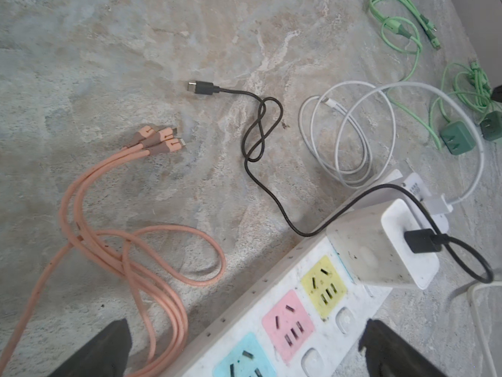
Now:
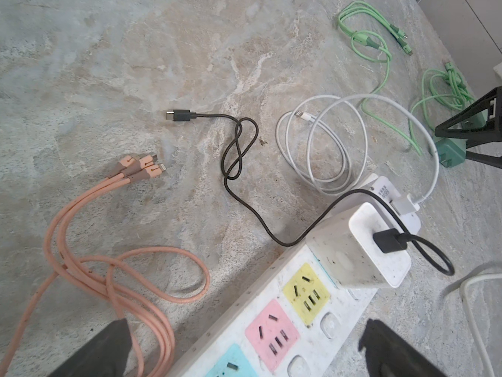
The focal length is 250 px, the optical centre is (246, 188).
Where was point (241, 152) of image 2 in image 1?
[264, 134]
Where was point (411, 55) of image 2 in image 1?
[438, 49]
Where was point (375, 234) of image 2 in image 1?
[407, 233]
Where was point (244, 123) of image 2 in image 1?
[268, 103]
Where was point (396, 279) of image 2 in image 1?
[423, 281]
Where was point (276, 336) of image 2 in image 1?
[292, 328]
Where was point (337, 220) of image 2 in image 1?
[365, 214]
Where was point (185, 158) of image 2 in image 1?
[205, 134]
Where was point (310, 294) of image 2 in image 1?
[328, 287]
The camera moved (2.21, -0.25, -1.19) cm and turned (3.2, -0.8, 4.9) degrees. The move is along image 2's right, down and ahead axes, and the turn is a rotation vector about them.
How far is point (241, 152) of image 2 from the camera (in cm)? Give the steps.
In image 1: (264, 134)
Lens distortion: small
Without the rotation = (264, 134) rotated by (-3.2, 0.8, -4.9) degrees = (263, 147)
Disparity in x = 263 - 241 = 22 px
Pixels from centre = 263 - 246 = 17 px
Depth = (focal length * move right - pixels from centre * move ahead) / disparity = (250 * 2.21 - 17 * (-1.19)) / 22 = (552.5 - (-20.23)) / 22 = 572.73 / 22 = 26.0 cm
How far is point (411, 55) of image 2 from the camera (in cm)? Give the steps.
In image 1: (438, 49)
Lens distortion: small, but non-square pixels can throw off triangulation
Depth ≈ 46.3 cm
